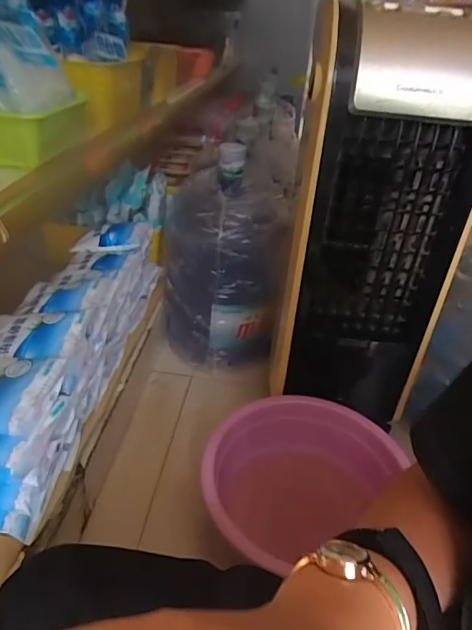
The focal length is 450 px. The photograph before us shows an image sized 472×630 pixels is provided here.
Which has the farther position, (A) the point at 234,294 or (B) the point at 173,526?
(A) the point at 234,294

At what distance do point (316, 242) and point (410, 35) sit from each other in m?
0.314

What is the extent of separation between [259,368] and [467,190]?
61.6 cm

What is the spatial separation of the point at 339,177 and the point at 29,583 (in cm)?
64.1

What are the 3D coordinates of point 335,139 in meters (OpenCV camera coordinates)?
(0.140, -0.246, 0.633)

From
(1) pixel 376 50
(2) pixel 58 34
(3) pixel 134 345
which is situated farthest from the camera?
(3) pixel 134 345

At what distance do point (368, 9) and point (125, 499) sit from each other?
0.861 m

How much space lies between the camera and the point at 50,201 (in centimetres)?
62.2

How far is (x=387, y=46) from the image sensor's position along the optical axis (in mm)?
624

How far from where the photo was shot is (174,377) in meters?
1.076

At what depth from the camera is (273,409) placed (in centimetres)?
83.8

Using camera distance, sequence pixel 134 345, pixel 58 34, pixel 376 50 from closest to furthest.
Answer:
1. pixel 376 50
2. pixel 58 34
3. pixel 134 345

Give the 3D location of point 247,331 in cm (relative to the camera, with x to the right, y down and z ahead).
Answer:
(2.6, 3.9, 106.2)

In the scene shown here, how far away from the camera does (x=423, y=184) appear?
0.692 m

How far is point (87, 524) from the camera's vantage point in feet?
2.483

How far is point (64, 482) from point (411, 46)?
783 millimetres

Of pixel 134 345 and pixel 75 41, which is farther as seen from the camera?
pixel 134 345

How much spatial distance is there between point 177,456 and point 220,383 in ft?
0.676

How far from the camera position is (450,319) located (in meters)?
0.789

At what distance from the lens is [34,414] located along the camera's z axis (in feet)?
1.791

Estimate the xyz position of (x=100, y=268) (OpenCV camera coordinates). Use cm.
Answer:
(-26.2, -9.0, 87.4)

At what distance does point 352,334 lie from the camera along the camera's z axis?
32.87 inches

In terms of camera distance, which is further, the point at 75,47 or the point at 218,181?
the point at 218,181
